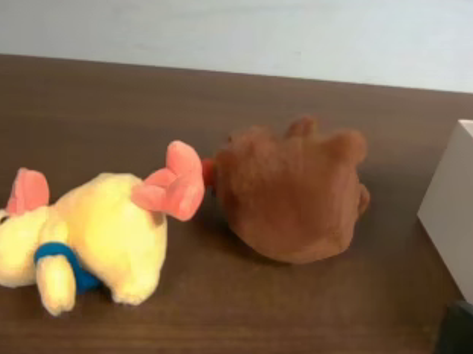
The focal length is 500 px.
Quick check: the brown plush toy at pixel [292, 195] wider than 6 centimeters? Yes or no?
Yes.
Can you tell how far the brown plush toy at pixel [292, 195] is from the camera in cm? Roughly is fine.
33
